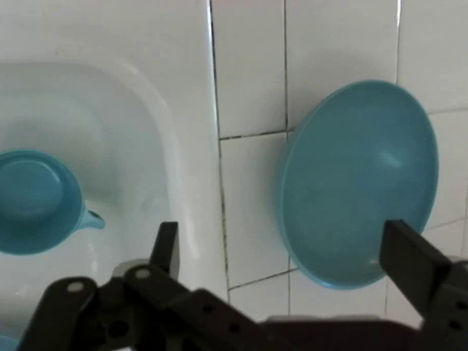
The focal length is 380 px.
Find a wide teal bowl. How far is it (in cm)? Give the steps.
Position in the image: (359, 168)
Opposite edges: (292, 258), (420, 105)
Apparent size = √((420 − 292)² + (258 − 105)²) = 199 px
Actual size ≈ 14.2 cm
Distance from the camera = focal length × actual size ÷ apparent size = 380 × 14.2 ÷ 199 = 27.1 cm
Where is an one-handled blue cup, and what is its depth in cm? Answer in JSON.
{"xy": [20, 196], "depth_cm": 38.4}
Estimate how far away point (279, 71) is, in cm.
26.6
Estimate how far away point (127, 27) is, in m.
0.221
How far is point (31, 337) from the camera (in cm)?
8.8
